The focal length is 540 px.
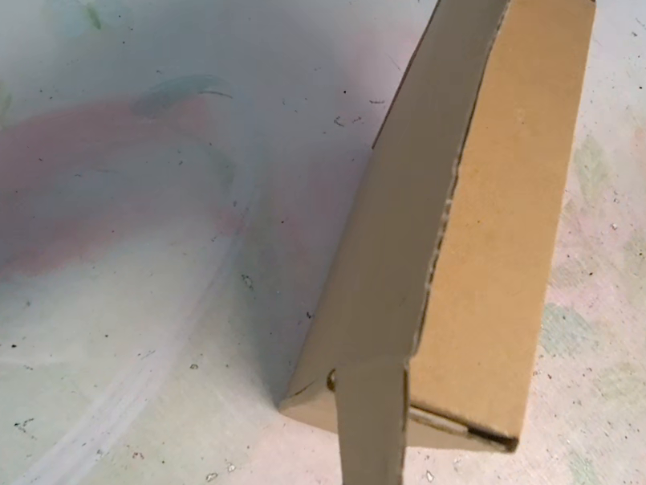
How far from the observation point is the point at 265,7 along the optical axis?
349 millimetres

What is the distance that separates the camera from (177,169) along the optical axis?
30.6cm

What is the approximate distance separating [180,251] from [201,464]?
0.321 ft

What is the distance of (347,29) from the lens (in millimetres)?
356

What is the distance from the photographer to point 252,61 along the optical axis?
335 mm

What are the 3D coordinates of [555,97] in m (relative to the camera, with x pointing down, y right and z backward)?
(-0.044, 0.077, -0.168)

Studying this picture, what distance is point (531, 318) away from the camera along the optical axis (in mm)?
143

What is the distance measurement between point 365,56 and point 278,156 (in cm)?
9.3

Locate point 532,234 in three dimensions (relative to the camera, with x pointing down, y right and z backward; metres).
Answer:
(-0.002, 0.062, -0.152)

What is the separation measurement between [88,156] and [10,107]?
0.045m

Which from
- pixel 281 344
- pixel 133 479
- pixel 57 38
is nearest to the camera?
pixel 133 479

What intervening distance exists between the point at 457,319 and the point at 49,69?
0.883ft

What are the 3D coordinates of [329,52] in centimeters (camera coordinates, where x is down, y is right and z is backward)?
(-11.4, 0.6, -34.8)

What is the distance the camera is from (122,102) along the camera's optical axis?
1.021 ft

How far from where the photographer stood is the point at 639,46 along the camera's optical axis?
16.29 inches

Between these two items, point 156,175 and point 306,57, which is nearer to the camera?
point 156,175

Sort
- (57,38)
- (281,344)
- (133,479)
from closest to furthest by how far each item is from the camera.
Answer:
(133,479) → (281,344) → (57,38)

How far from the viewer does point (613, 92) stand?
39.2 centimetres

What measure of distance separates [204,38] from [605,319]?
0.301m

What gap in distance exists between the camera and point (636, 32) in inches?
16.47

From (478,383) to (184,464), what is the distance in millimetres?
178

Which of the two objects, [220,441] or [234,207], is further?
[234,207]

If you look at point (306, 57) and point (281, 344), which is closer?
point (281, 344)
